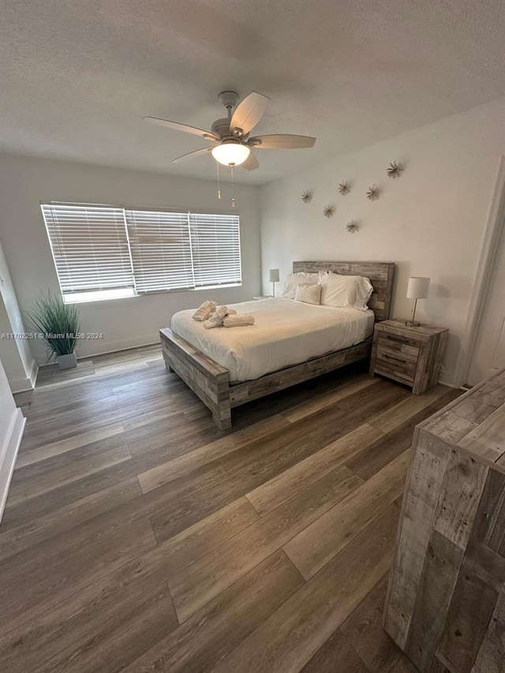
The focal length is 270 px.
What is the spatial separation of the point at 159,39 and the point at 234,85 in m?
0.60

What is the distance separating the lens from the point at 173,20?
1408 millimetres

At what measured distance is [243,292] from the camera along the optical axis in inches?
211

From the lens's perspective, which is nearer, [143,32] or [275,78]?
[143,32]

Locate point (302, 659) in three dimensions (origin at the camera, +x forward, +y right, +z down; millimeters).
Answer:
(1002, 187, 1206)

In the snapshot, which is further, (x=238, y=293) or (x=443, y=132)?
(x=238, y=293)

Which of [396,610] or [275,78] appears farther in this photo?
[275,78]

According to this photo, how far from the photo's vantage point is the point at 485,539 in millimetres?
718

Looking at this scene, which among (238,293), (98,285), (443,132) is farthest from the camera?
(238,293)

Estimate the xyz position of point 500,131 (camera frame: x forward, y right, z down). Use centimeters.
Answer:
(226, 209, -173)

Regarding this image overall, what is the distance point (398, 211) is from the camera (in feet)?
10.0

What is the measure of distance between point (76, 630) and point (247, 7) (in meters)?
2.95

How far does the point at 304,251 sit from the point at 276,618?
4.24m

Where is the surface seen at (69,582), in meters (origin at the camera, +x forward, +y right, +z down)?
(1.27, -0.87, 1.17)

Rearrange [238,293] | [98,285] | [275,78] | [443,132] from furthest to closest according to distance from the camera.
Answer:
1. [238,293]
2. [98,285]
3. [443,132]
4. [275,78]

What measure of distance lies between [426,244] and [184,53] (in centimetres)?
270

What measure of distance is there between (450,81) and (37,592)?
398 centimetres

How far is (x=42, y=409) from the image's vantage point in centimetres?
269

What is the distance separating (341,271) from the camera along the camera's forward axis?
3727 mm

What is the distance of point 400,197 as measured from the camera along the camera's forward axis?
119 inches

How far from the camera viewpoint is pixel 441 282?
2.82 metres

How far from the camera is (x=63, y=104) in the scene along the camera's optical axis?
84.1 inches

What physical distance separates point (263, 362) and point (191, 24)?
85.1 inches
